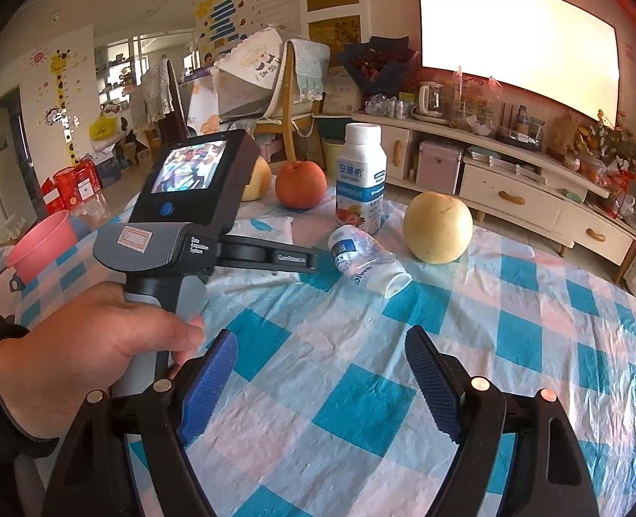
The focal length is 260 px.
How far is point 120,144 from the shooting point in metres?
2.48

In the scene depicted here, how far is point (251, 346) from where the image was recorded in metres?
0.21

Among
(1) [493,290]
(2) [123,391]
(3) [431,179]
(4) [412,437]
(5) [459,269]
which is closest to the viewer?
(2) [123,391]

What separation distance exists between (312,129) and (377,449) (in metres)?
1.75

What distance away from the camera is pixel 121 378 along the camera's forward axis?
0.10 meters

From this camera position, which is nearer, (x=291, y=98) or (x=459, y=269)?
(x=459, y=269)

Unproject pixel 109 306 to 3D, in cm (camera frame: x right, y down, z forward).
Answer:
(-10.5, 2.4, 10.0)

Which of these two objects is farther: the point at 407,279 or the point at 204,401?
the point at 407,279

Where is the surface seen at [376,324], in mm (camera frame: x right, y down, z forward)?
(50, 57, 218)

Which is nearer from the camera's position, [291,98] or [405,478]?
[405,478]

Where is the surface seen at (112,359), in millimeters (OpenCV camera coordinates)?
(-99, 48, 90)

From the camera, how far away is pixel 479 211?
3.823 feet

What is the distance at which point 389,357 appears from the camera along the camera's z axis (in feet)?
0.63

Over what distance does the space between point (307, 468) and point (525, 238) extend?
1.43 metres

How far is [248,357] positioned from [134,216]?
0.14 m

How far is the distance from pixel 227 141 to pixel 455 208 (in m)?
0.21

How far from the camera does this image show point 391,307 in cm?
23.2

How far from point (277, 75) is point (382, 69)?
0.56 meters

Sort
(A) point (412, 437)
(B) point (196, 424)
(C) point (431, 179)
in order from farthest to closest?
(C) point (431, 179) → (A) point (412, 437) → (B) point (196, 424)

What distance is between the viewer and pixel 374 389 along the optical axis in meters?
0.17

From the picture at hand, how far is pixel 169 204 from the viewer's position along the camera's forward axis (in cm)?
14.1

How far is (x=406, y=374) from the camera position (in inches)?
6.97

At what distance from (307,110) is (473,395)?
1.74m
